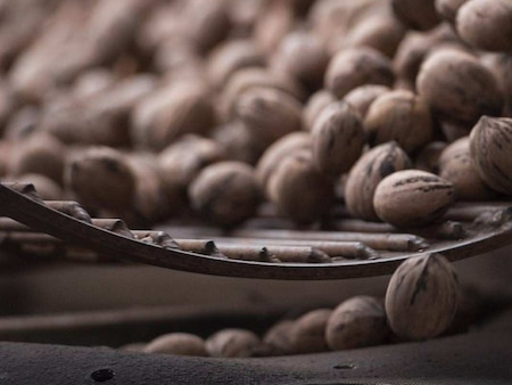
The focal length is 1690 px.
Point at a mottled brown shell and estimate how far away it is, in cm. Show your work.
Location: (457, 87)
Edge pixels: (421, 66), (500, 111)
Apparent span = sqrt((500 - 421)^2 + (111 - 66)^2) = 91 px
Physical span ≈ 3.9 cm
Distance = focal length * physical span / apparent span = 1690 * 3.9 / 91 = 72.4 cm
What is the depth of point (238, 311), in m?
0.795
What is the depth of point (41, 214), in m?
0.603
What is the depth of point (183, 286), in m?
0.829
